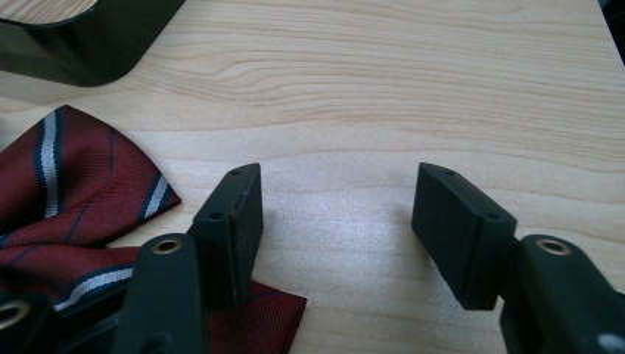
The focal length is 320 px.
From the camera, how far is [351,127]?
5.14 inches

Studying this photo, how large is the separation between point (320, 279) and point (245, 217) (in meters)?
0.04

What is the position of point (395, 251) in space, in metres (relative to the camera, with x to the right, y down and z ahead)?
(0.028, 0.025, 0.106)

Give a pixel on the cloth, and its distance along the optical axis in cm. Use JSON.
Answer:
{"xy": [65, 192], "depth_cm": 10.7}

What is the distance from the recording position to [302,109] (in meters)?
0.14

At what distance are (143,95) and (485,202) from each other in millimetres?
138

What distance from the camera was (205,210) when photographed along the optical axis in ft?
0.23

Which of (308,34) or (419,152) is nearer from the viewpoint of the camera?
(419,152)

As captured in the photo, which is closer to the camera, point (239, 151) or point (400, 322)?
point (400, 322)

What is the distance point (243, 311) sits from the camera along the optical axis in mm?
93

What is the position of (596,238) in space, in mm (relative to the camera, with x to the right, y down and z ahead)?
(96, 21, 108)

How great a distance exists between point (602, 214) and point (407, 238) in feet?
0.23

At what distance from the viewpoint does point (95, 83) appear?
0.460ft

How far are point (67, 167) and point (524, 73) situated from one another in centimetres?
18.9

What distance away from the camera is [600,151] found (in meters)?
0.12

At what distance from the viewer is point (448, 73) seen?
0.478 feet

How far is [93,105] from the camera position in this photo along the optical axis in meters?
0.14

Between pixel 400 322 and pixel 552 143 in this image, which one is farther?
pixel 552 143
